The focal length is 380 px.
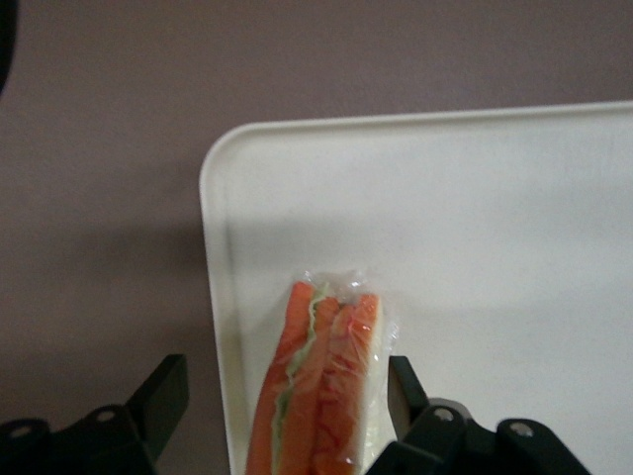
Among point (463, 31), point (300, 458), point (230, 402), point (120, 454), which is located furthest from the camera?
point (230, 402)

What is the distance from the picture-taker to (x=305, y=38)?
0.691 ft

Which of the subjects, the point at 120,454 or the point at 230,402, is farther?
the point at 230,402

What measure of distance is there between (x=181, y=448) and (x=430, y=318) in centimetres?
18.2

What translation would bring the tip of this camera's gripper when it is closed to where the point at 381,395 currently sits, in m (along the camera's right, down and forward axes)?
(0.047, 0.032, 0.049)

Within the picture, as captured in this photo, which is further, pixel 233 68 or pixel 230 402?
pixel 230 402

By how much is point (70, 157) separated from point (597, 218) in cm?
30.9

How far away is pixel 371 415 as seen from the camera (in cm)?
17.6

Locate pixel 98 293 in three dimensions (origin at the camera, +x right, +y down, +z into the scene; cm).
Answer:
(-13.5, 3.1, 23.4)

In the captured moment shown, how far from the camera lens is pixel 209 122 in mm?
218

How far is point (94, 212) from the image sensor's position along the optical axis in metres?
0.226

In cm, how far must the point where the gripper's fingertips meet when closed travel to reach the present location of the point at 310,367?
1.7

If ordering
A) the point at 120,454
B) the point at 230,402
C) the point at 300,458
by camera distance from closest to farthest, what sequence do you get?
1. the point at 120,454
2. the point at 300,458
3. the point at 230,402

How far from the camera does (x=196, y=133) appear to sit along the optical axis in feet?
0.718

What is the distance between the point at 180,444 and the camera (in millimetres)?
249

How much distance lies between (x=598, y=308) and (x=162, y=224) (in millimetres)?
267

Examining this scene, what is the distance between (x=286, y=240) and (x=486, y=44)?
0.156 meters

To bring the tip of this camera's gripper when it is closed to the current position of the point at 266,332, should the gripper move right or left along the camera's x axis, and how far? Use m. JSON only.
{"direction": "left", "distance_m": 0.020}

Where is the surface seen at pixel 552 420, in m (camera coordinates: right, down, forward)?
(0.148, 0.113, 0.242)

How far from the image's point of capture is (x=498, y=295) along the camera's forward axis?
9.04 inches

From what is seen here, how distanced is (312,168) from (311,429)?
0.134 metres

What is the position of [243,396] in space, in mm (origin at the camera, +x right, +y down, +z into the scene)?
(-47, 96, 240)

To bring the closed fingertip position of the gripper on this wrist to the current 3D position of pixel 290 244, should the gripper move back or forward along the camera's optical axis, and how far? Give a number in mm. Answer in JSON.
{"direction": "forward", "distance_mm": 62}

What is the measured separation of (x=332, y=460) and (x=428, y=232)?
0.133m

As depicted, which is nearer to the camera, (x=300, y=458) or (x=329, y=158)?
(x=300, y=458)

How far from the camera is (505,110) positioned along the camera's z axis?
211 mm

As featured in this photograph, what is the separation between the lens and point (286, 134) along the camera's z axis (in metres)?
0.216
